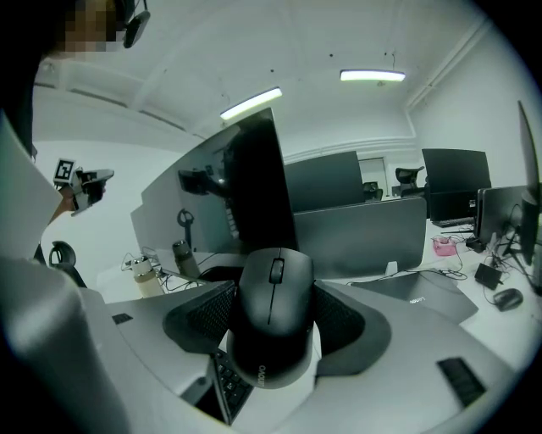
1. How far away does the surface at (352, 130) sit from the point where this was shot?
2.42 m.
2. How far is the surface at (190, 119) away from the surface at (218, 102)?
0.87 m.
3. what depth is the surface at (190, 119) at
2.32 m.
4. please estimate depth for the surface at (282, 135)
3.06 m.
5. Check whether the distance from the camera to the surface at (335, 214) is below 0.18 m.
No.
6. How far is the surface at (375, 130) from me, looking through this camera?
2.20 m.
